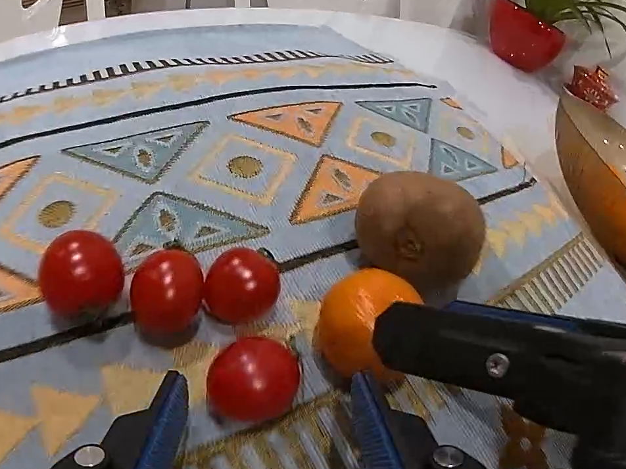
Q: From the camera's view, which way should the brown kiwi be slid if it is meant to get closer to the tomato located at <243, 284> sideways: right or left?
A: left
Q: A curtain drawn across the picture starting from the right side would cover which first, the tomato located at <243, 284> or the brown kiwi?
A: the brown kiwi
